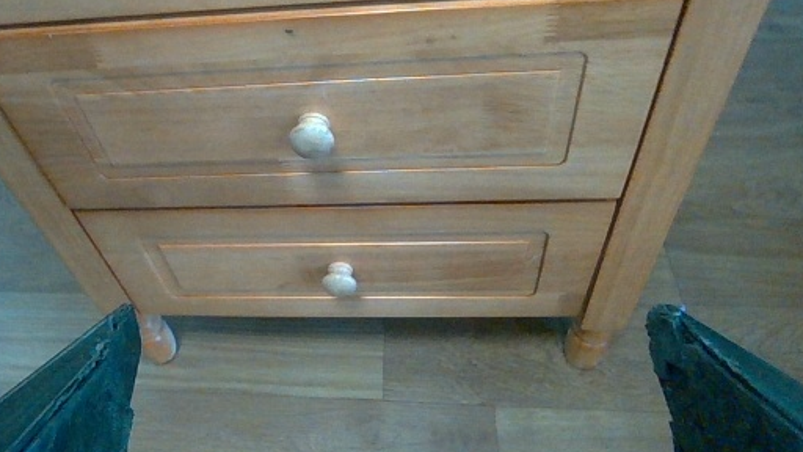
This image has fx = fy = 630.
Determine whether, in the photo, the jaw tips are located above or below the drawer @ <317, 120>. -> Below.
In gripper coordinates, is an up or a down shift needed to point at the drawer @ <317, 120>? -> Down.
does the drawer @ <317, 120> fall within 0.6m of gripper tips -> Yes.
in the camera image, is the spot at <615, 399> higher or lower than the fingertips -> Lower.
